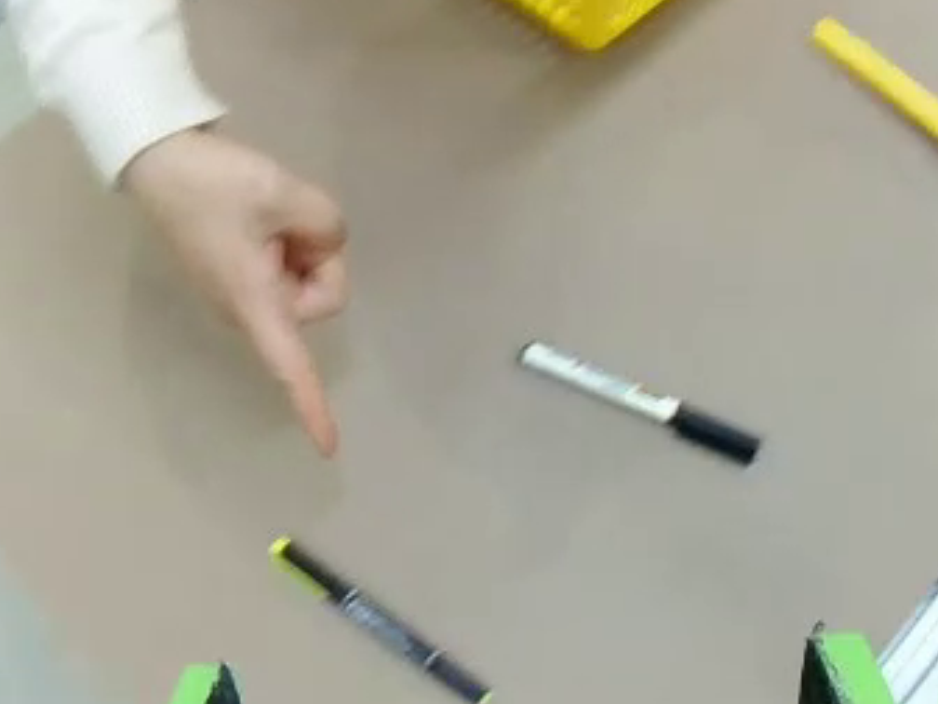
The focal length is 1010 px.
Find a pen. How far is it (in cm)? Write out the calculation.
Location: (358, 607)
Endpoints: (274, 543), (485, 703)
Size in pixels = sqrt((485 - 274)^2 + (703 - 543)^2) = 265 px
Actual size ≈ 13.5 cm
Distance from the camera = focal length * actual size / size in pixels = 1010 * 13.5 / 265 = 51.5 cm
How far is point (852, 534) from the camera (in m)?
0.52
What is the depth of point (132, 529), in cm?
51.1
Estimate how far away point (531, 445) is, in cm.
53.2
